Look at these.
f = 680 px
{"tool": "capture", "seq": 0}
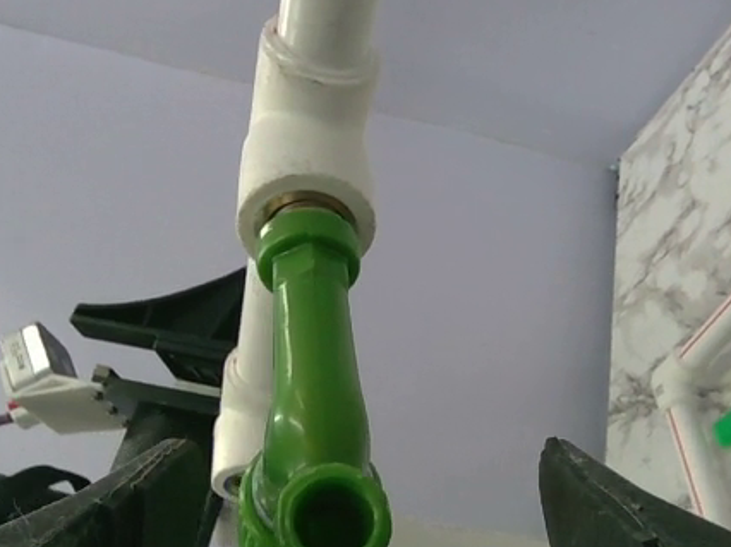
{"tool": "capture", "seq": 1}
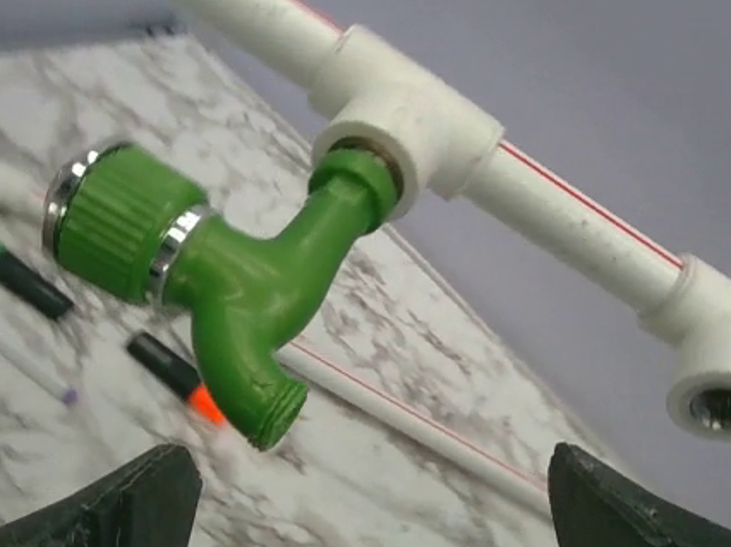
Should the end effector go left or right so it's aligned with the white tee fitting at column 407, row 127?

Right.

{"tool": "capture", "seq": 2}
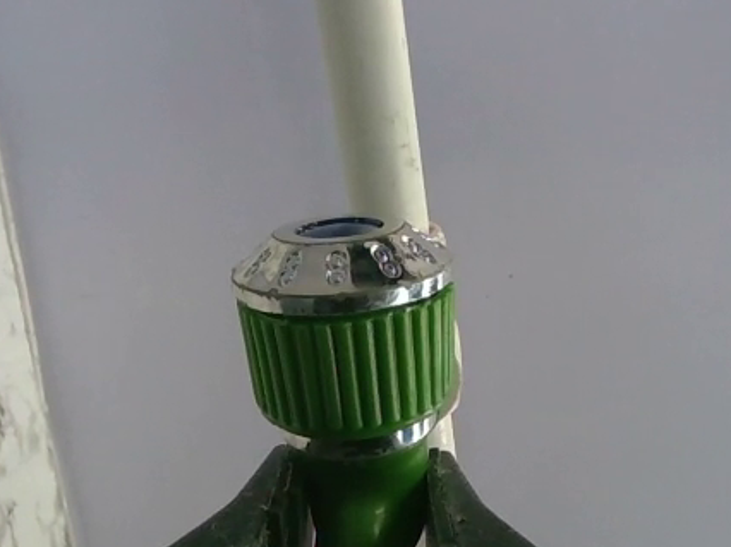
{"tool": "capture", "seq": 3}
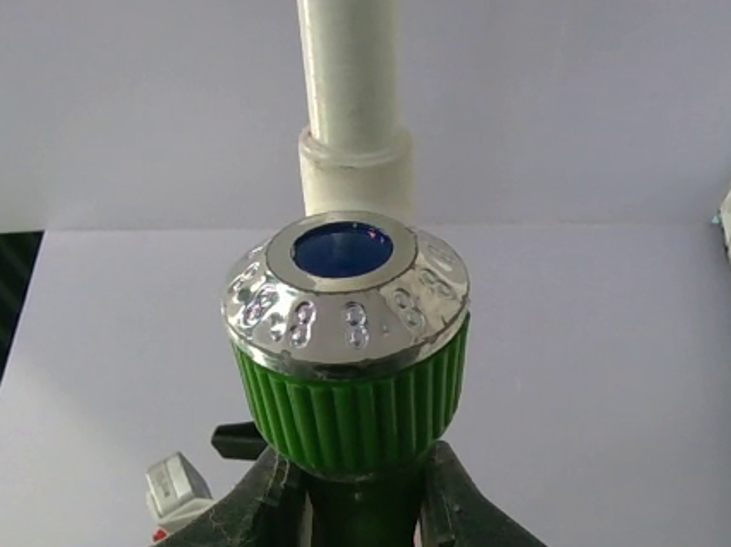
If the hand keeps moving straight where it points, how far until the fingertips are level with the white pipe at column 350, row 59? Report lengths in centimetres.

About 8.6 centimetres.

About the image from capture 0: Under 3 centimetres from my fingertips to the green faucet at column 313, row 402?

Yes.

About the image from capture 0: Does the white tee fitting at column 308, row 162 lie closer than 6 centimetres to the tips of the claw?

No.

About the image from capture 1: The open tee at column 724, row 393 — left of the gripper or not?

No.

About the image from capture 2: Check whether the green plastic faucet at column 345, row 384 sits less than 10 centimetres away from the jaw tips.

Yes.

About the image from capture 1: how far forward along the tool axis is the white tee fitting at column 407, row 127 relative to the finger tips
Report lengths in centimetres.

About 11.3 centimetres.

